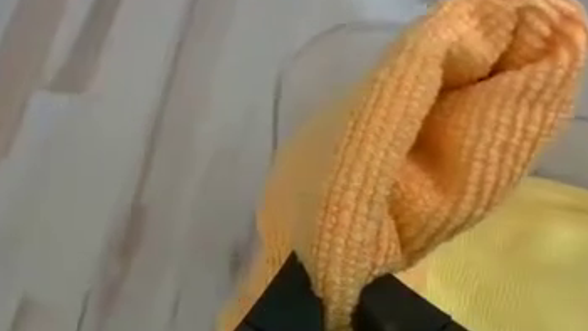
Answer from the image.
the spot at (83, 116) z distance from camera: 34.9 cm
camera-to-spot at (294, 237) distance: 10.2 cm
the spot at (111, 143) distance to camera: 33.7 cm
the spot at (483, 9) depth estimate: 10.1 cm
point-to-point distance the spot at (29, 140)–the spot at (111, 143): 6.2 cm
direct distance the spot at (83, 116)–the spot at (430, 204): 29.7 cm
